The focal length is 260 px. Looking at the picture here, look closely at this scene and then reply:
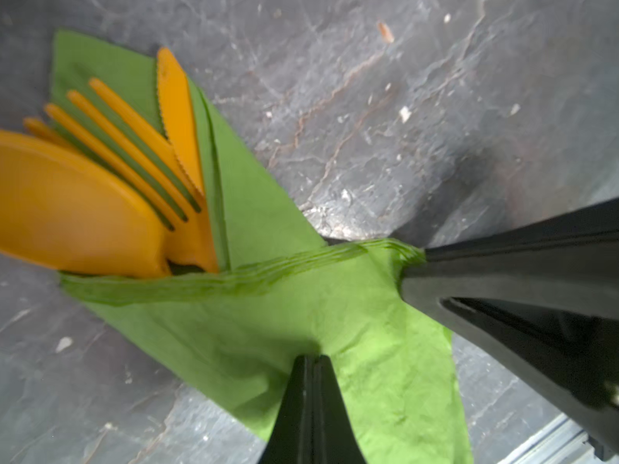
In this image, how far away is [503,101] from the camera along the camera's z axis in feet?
0.338

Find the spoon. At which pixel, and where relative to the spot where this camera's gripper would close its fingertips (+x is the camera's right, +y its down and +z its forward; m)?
[48,201], offset (-0.064, -0.055, -0.031)

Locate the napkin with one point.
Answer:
(257,321)

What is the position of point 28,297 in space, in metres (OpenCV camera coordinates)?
(-0.081, 0.018, 0.076)

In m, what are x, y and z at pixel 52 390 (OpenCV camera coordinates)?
(-0.083, 0.048, 0.086)

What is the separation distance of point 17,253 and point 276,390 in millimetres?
84

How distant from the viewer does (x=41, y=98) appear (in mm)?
64

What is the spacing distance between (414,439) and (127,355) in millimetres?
122

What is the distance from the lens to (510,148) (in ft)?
0.363

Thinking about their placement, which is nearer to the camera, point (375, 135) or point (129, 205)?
point (129, 205)

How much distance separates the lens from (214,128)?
7.2cm

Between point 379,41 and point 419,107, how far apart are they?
26 mm

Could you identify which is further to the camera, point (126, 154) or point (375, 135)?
point (375, 135)

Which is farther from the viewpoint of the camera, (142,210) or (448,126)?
(448,126)

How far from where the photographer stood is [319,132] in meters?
0.086

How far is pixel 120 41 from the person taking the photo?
0.065 metres

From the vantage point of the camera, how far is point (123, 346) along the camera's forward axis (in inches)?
3.47

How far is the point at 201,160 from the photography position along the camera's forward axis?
0.237 feet

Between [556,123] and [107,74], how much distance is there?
0.170 metres
